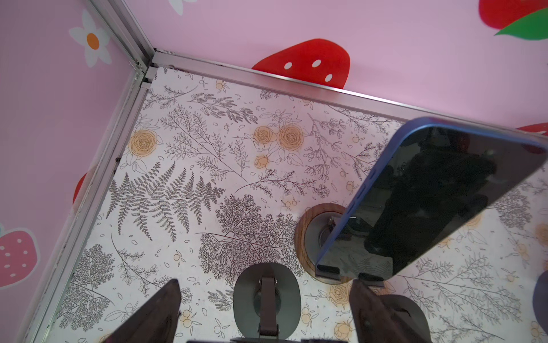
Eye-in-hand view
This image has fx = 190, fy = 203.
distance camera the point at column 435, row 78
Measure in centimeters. approx. 26.9 cm
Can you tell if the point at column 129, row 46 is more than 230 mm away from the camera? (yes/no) yes
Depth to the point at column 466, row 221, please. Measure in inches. approx. 4.7 in
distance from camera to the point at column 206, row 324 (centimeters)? approx. 23.0 cm
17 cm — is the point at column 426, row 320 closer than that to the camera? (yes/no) no
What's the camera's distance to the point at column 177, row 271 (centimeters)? approx. 24.3 cm
